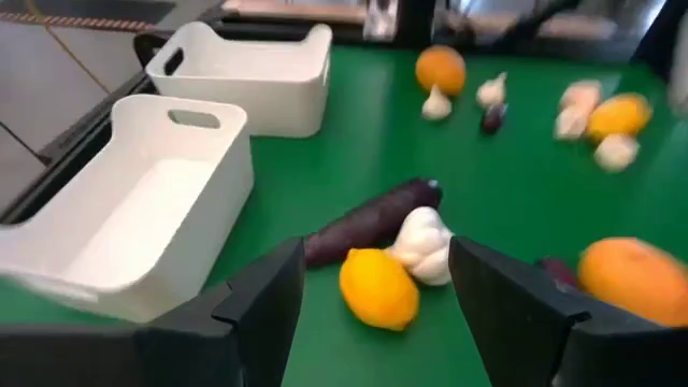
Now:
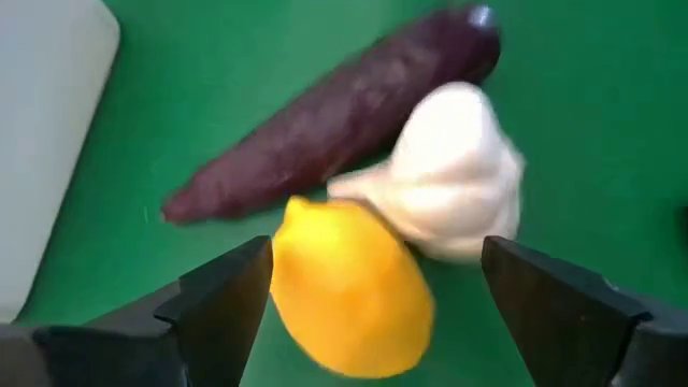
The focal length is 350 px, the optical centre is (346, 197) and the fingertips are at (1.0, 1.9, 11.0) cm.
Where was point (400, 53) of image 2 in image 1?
[400, 193]
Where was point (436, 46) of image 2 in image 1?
[415, 191]
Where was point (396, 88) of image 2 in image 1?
[398, 207]
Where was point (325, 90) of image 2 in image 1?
[366, 207]
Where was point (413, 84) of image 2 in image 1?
[405, 206]
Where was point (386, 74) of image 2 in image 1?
[393, 201]
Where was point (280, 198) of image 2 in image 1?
[344, 253]
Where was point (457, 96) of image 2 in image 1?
[426, 210]
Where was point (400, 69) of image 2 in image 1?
[399, 199]
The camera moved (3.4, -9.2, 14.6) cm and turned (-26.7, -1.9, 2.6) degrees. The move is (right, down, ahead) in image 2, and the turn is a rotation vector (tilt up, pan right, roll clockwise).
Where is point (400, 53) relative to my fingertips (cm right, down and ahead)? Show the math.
Same point in image 1: (400, 193)
Lens distortion: small
Without the rotation = (400, 193) rotated by (26.7, 1.9, -2.6) degrees = (416, 12)
Shift in y = 12 - 53 = -41 px
Pixels from centre = 12 - 197 = -185 px
Depth = (focal length · move down - pixels from centre · move ahead) / shift = (350 · (-9.2) - (-185) · 14.6) / (-41) = (-3220 - (-2701)) / (-41) = -519 / (-41) = 12.7 cm
Right of the camera = (x - centre x) · depth / focal length = (400 - 346) · 12.7 / 350 = 2.0 cm
Down from the camera = (y - centre y) · depth / focal length = (53 - 197) · 12.7 / 350 = -5.2 cm
Offset = (right, down, depth) - fingertips = (2.0, -5.2, 12.7) - (1.0, 1.9, 11.0) = (1.0, -7.1, 1.7) cm
Would the fingertips close on that exact spot? no
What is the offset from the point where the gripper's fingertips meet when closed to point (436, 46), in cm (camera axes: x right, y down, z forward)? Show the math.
Same point in image 1: (415, 191)
Lens distortion: small
Without the rotation = (415, 191) rotated by (26.7, 1.9, -2.6) degrees = (433, 8)
Shift in y = 8 - 46 = -38 px
Pixels from centre = 8 - 197 = -189 px
Depth = (focal length · move down - pixels from centre · move ahead) / shift = (350 · (-9.2) - (-189) · 14.6) / (-38) = (-3220 - (-2759.4)) / (-38) = -460.6 / (-38) = 12.1 cm
Right of the camera = (x - centre x) · depth / focal length = (436 - 346) · 12.1 / 350 = 3.1 cm
Down from the camera = (y - centre y) · depth / focal length = (46 - 197) · 12.1 / 350 = -5.2 cm
Offset = (right, down, depth) - fingertips = (3.1, -5.2, 12.1) - (1.0, 1.9, 11.0) = (2.1, -7.1, 1.1) cm
Would the fingertips close on that exact spot? no
